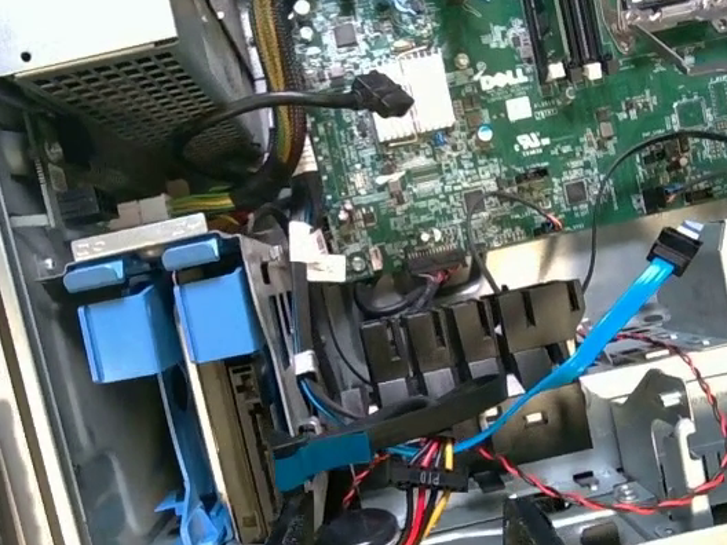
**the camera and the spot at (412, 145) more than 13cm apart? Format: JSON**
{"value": true}

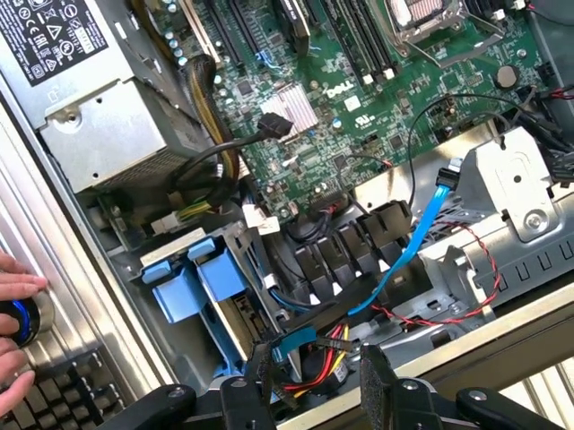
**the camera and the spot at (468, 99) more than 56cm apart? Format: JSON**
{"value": false}

